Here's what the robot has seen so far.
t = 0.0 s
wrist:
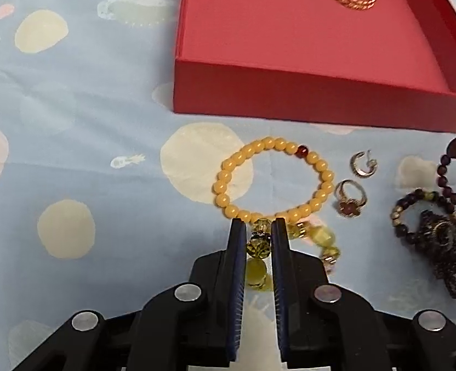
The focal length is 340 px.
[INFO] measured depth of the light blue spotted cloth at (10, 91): 18.8 centimeters.
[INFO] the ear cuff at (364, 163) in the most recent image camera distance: 20.7 centimeters.
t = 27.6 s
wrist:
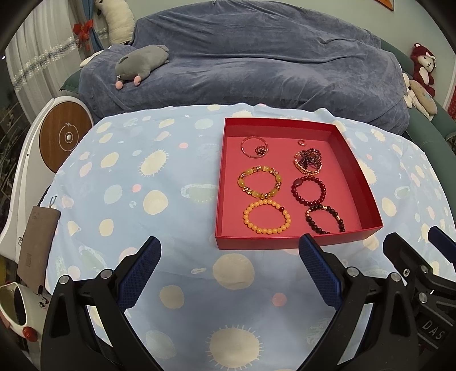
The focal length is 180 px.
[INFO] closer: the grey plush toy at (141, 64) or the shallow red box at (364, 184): The shallow red box.
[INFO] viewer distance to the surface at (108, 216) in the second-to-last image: 17.4 centimeters.
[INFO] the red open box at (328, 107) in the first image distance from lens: 19.4 centimeters.
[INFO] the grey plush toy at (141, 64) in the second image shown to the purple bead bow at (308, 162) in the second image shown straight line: 101.9 centimeters.
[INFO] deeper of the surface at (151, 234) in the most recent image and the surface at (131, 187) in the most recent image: The surface at (131, 187) in the most recent image.
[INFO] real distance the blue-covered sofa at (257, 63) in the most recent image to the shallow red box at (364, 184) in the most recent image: 91.7 centimeters.
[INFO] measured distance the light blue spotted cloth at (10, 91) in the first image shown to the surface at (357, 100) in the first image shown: 22.6 centimeters.
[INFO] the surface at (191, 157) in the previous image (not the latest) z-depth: 19.2 centimeters.
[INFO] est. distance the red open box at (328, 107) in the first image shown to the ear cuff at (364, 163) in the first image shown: 4.5 centimeters.
